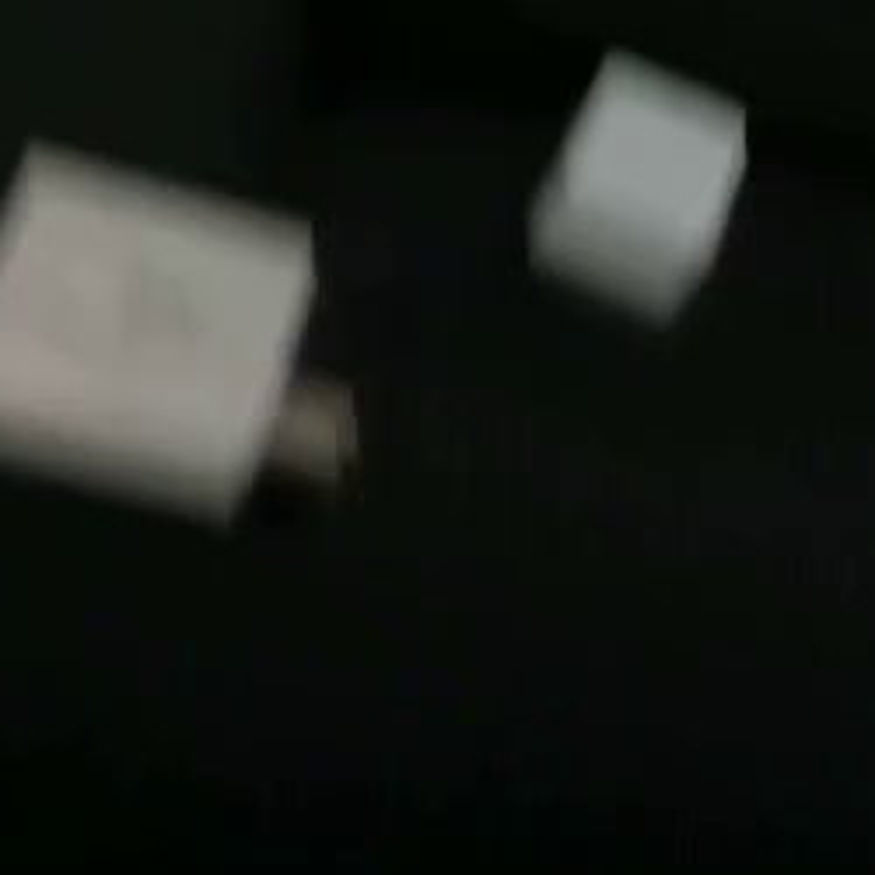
For my lab report, what is the width of the small white cube at (642, 187)?
A) 0.023 metres B) 0.040 metres
Answer:
B)
Give me the depth of the small white cube at (642, 187).
A) 0.468 metres B) 0.694 metres
Answer:
A)
